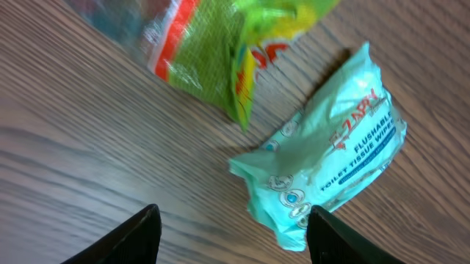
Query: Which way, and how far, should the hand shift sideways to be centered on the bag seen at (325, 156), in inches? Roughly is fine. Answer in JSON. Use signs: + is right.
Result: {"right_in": 2}
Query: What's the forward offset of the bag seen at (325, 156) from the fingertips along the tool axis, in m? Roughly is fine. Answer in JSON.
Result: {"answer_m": 0.04}
